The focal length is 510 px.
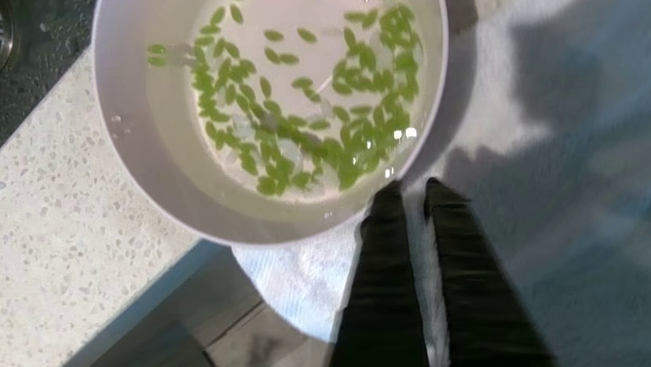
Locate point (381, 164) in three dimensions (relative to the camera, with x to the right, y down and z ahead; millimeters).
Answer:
(20, -6, 179)

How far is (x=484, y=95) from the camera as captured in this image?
0.544ft

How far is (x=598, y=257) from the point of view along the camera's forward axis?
15.9 cm

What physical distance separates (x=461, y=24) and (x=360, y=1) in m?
0.04

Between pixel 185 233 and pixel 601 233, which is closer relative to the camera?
pixel 601 233

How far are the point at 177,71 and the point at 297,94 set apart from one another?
0.151 ft

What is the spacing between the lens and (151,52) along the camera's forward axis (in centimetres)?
19.1

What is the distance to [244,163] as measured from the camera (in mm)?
197

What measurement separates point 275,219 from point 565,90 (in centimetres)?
10.7

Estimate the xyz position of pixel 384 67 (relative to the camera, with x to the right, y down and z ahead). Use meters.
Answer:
(0.021, -0.040, 0.178)

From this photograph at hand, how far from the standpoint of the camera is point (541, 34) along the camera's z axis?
6.18 inches

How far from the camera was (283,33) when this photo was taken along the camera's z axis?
0.19 m

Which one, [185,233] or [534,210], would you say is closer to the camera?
[534,210]

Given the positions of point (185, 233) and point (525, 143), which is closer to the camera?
point (525, 143)

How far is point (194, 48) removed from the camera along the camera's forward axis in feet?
0.65

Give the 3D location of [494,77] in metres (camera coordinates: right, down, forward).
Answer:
(0.056, -0.035, 0.164)

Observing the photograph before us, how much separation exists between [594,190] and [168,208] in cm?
14.1

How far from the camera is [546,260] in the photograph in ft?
0.54

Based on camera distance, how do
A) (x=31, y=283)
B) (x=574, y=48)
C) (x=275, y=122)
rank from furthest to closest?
(x=31, y=283), (x=275, y=122), (x=574, y=48)

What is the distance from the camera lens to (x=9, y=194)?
0.25 meters

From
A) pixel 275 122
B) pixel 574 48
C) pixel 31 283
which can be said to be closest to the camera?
pixel 574 48

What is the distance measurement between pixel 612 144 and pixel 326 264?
0.11m

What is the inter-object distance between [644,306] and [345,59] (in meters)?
0.13
